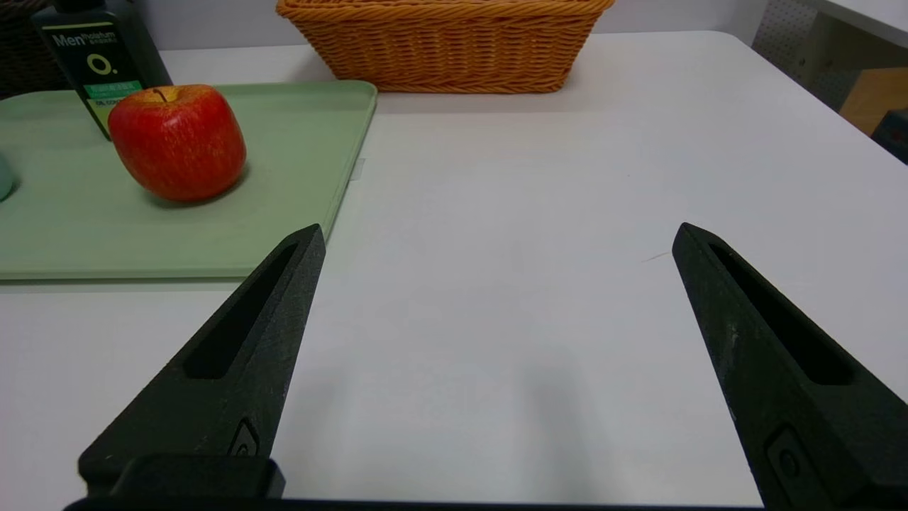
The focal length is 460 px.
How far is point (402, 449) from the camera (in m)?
0.19
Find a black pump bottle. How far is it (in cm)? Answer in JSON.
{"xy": [101, 57], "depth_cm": 35.2}
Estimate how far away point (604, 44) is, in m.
0.53
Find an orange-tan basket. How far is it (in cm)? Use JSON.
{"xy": [443, 44], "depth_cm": 40.3}
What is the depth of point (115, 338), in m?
0.24
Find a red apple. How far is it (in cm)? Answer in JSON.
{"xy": [178, 143], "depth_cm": 28.4}
